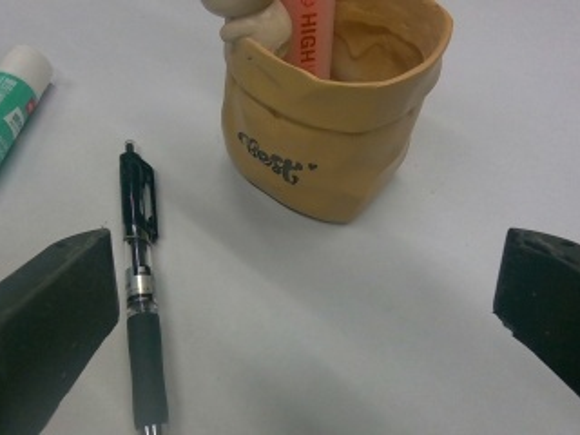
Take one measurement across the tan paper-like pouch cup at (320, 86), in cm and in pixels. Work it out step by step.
Real span ~ 7.0 cm
Edge pixels: (231, 49), (412, 126)
Span in pixels = sqrt((412 - 231)**2 + (126 - 49)**2) = 197 px
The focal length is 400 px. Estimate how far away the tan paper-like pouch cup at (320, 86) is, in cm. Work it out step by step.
Depth = focal length * real span / span in pixels = 400 * 7.0 / 197 = 14.2 cm
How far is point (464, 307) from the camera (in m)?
0.154
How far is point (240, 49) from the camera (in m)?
0.129
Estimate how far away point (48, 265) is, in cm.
7.2
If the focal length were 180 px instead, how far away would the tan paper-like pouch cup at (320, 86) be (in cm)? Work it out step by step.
Depth = focal length * real span / span in pixels = 180 * 7.0 / 197 = 6.4 cm
